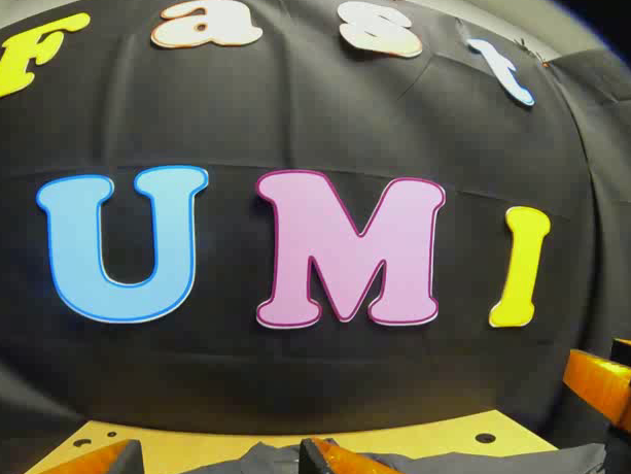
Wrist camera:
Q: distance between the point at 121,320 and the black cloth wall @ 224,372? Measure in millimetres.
226mm.
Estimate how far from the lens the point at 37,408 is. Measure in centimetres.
46.0cm.
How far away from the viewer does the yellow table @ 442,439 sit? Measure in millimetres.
591mm.
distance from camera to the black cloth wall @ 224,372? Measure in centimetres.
55.2cm.
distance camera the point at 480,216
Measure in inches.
24.8in.
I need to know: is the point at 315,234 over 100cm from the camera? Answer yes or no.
No.
